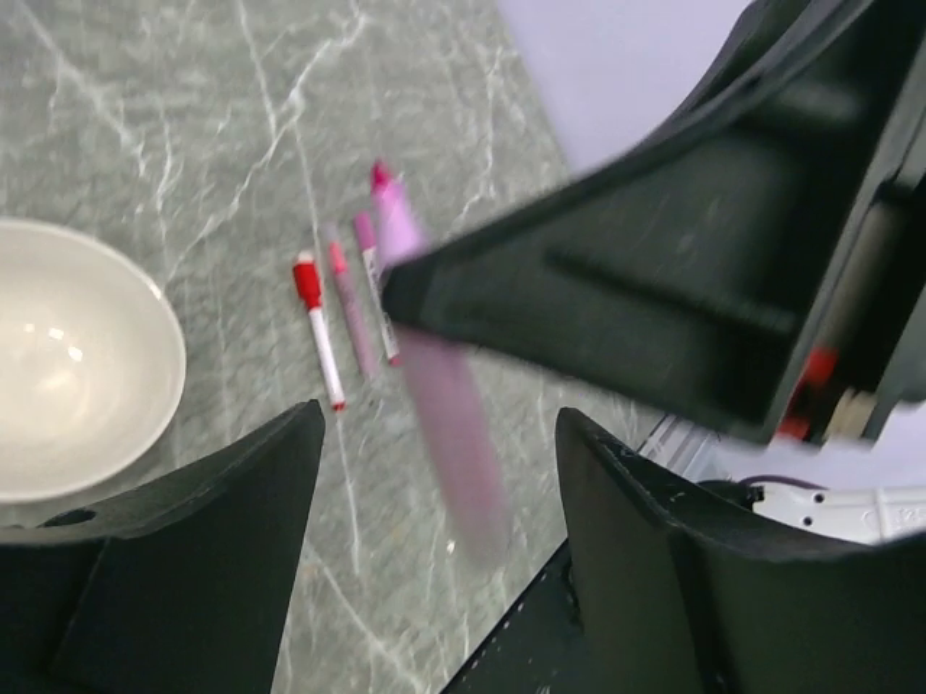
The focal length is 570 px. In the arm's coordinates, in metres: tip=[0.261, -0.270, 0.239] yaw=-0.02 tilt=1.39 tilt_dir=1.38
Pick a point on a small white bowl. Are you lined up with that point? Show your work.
Small white bowl: pixel (91, 339)
Spot straight below the gripper: (438, 417)
Gap right in the image ~ -0.061 m
Gap up in the image ~ 0.075 m
Image right, in the arm's axes = (cos(yaw), sin(yaw)) = (cos(-0.02), sin(-0.02)) = (1.000, -0.020)
Image up, in the arm's axes = (-sin(yaw), cos(yaw)) = (0.020, 1.000)
Move = gap right * image right + gap up * image up = -0.061 * (1.000, -0.020) + 0.075 * (0.020, 1.000) = (-0.059, 0.076) m
New position = tip + move = (0.261, -0.270) + (-0.059, 0.076) = (0.202, -0.194) m
Length of the move = sqrt((-0.059)**2 + 0.076**2) = 0.096 m
Lined up (within 0.02 m)? 0.096 >= 0.02, so no
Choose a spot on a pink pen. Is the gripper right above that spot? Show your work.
Pink pen: pixel (339, 266)
Spot straight below the gripper: (438, 417)
Gap right in the image ~ 0.073 m (measured in the arm's xy plane; from this camera angle, the point appears left of the landing spot)
Gap up in the image ~ 0.183 m
Image right, in the arm's axes = (cos(yaw), sin(yaw)) = (cos(-0.02), sin(-0.02)) = (1.000, -0.020)
Image up, in the arm's axes = (-sin(yaw), cos(yaw)) = (0.020, 1.000)
Move = gap right * image right + gap up * image up = 0.073 * (1.000, -0.020) + 0.183 * (0.020, 1.000) = (0.077, 0.182) m
New position = tip + move = (0.261, -0.270) + (0.077, 0.182) = (0.338, -0.088) m
Length of the move = sqrt(0.077**2 + 0.182**2) = 0.198 m
Lined up (within 0.02 m)? 0.198 >= 0.02, so no
